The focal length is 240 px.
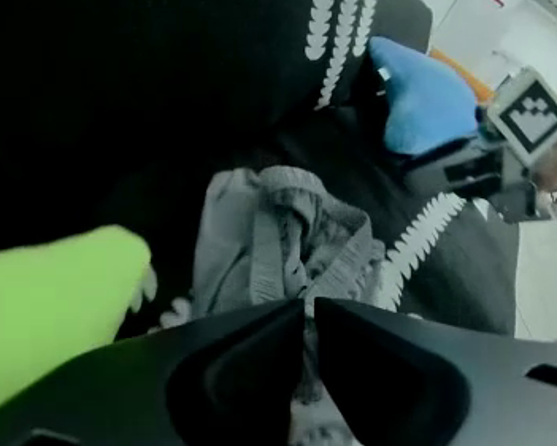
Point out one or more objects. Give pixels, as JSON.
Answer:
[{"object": "shorts", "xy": [280, 232]}]

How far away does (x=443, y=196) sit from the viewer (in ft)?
1.254

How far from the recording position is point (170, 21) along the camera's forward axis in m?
0.151

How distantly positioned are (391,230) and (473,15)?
1202 mm

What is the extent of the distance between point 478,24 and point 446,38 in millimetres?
170

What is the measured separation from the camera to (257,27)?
20.9 cm

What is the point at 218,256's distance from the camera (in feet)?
0.763

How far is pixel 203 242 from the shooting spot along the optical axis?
234 millimetres

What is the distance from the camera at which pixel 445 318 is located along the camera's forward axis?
0.937 ft

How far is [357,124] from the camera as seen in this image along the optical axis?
0.423 metres

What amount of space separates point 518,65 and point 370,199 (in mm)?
2323

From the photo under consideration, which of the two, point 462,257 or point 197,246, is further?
point 462,257

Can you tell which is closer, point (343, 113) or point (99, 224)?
point (99, 224)

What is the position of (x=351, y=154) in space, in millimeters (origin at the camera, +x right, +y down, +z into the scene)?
(123, -114, 379)

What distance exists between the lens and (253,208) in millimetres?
260

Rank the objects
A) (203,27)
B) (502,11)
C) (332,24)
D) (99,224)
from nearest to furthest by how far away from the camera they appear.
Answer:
(203,27) → (99,224) → (332,24) → (502,11)

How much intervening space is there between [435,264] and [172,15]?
1.443 ft

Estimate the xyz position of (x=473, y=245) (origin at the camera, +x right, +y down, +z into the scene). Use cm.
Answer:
(34.3, 5.2, 35.0)
